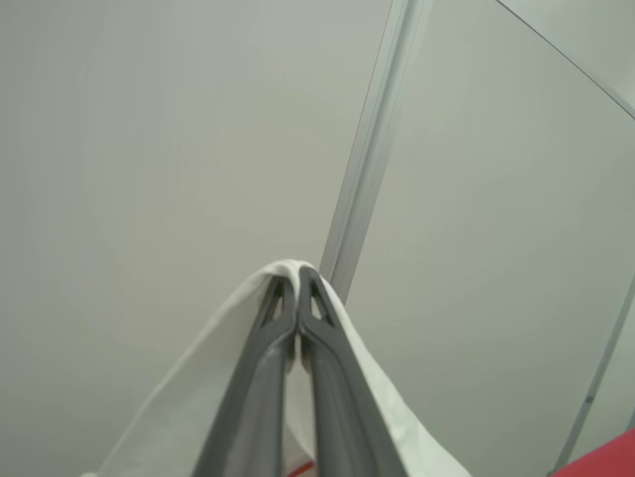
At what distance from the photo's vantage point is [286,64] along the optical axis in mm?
441

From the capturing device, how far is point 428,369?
697 millimetres

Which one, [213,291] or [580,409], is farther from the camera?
[580,409]

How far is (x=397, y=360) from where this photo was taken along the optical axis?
0.65m

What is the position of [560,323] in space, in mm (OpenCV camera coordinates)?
(604, 212, 810)

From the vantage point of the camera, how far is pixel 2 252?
1.062 ft

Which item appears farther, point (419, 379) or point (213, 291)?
point (419, 379)

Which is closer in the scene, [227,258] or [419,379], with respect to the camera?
[227,258]

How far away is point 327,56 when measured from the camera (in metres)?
0.47

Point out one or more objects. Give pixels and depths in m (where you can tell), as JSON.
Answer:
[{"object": "garment", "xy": [192, 397]}, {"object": "pale wall panel", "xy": [77, 166], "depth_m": 0.346}]

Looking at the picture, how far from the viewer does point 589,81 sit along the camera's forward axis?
27.36 inches

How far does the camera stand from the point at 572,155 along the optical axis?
727 millimetres

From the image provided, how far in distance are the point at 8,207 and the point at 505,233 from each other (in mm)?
786

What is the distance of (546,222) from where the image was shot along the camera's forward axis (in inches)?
27.93

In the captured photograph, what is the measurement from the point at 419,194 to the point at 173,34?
44.0cm

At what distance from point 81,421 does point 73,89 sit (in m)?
0.40

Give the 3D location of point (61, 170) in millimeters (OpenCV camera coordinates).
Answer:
(-279, -75, 339)

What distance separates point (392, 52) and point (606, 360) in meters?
1.12
